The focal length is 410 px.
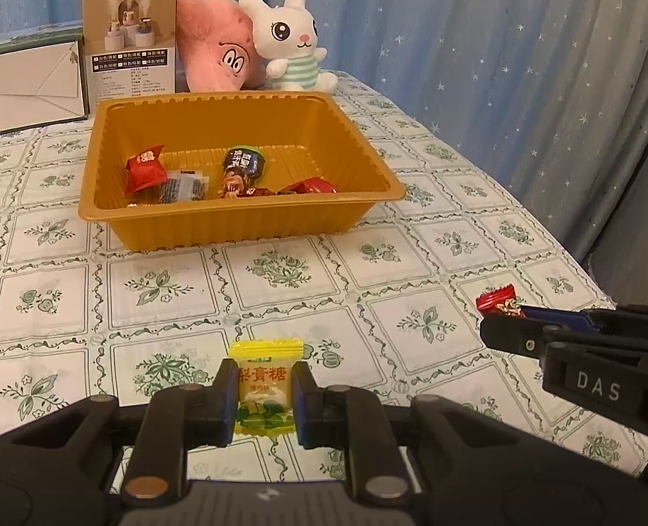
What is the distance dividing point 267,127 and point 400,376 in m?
0.32

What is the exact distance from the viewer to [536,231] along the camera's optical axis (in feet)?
1.55

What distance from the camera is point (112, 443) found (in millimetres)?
77

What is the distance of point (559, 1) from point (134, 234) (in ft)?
3.59

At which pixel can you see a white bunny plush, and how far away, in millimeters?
[292,42], 533 millimeters

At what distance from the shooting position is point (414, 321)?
1.067 ft

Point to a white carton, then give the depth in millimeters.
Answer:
[1, 94], 389 millimeters

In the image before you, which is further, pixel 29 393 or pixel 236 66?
pixel 236 66

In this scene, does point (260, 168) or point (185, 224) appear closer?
point (185, 224)

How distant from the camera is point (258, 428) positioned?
0.14m

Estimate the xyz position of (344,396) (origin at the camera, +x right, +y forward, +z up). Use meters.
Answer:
(0.006, 0.100, -0.034)

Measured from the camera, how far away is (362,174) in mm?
390

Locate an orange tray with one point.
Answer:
(245, 228)

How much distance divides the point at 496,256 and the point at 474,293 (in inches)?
2.96

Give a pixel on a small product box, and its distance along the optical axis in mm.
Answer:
(130,42), 455 mm

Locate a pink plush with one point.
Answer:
[215,42]

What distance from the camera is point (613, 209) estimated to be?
1093mm

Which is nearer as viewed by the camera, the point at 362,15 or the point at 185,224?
the point at 185,224

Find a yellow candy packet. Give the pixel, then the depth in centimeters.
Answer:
[266, 385], 14.1 centimeters

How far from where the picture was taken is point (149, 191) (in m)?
0.37

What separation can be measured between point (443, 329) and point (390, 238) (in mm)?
112

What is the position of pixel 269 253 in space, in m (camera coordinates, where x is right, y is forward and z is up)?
(-0.047, 0.350, 0.008)

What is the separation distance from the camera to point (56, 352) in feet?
0.77
